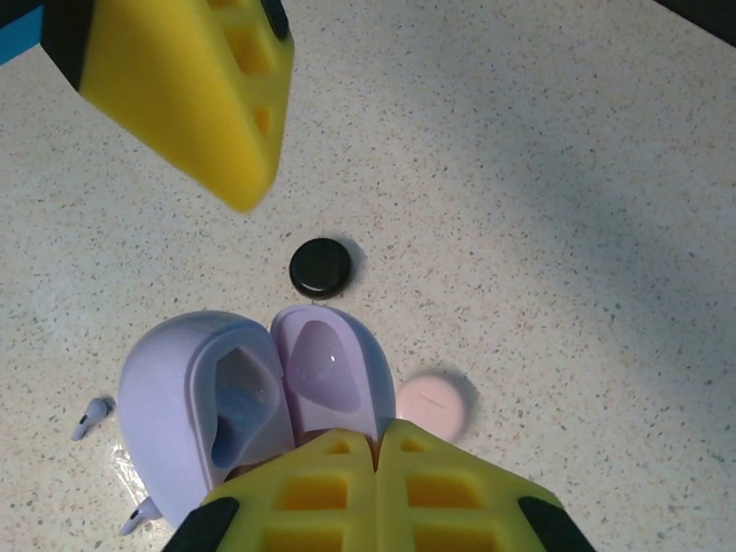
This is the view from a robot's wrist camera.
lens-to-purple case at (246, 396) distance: 93 mm
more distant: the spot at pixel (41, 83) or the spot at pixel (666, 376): the spot at pixel (41, 83)
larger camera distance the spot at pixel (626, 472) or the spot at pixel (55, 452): the spot at pixel (55, 452)
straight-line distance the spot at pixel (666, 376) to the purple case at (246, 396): 307 mm
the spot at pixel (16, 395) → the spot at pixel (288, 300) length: 225 mm
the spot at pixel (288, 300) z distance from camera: 351 mm
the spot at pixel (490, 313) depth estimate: 329 mm
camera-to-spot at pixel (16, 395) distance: 348 mm
